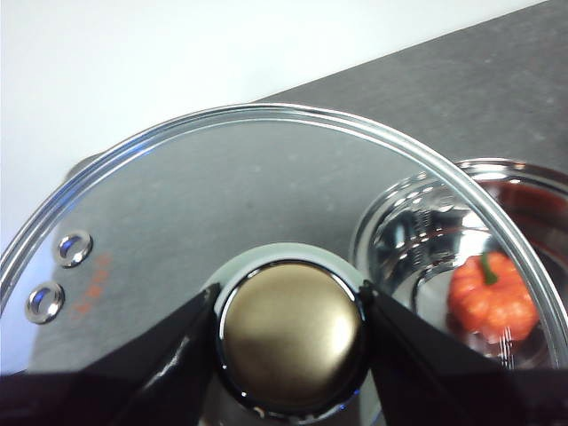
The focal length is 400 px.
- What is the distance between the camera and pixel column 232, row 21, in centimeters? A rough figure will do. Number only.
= 71
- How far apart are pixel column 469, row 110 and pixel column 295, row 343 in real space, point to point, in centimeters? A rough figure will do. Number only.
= 67
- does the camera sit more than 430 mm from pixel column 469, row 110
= Yes
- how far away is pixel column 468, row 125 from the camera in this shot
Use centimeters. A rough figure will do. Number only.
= 64
